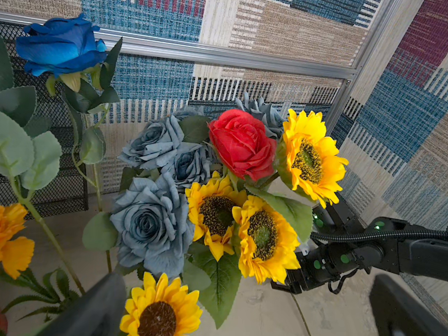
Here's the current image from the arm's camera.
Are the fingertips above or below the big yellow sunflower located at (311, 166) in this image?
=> below
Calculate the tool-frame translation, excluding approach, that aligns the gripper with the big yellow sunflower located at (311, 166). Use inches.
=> 2.2 inches to the right / 1.4 inches down
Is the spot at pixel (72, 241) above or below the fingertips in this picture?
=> above
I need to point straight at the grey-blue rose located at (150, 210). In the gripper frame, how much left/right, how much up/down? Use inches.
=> 4.0 inches to the left / 2.9 inches down
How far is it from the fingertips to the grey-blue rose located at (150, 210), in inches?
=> 7.1 inches
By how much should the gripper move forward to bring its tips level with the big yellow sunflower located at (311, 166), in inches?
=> 5.7 inches
